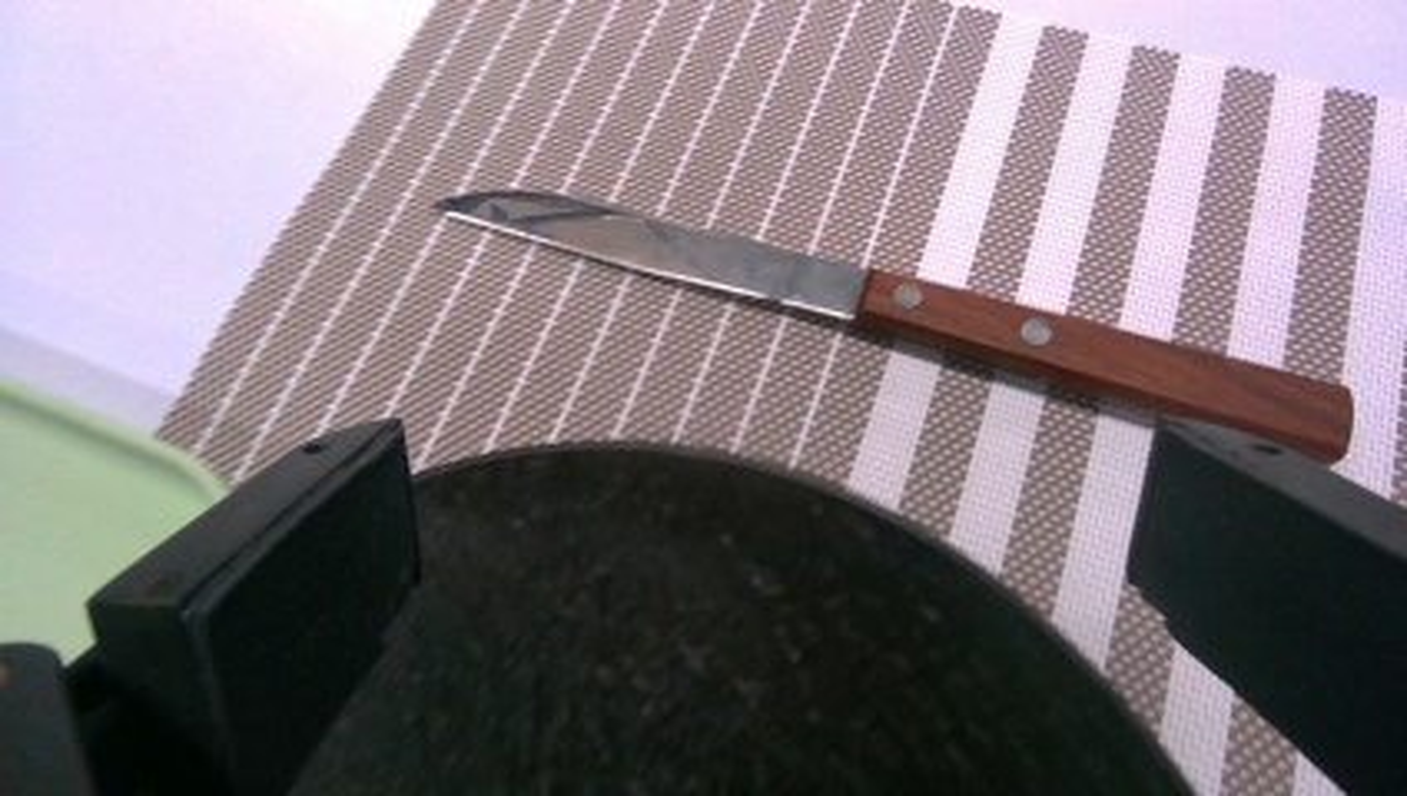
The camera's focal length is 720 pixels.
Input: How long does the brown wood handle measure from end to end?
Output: around 9.5 cm
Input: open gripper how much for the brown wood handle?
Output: around 1.4 cm
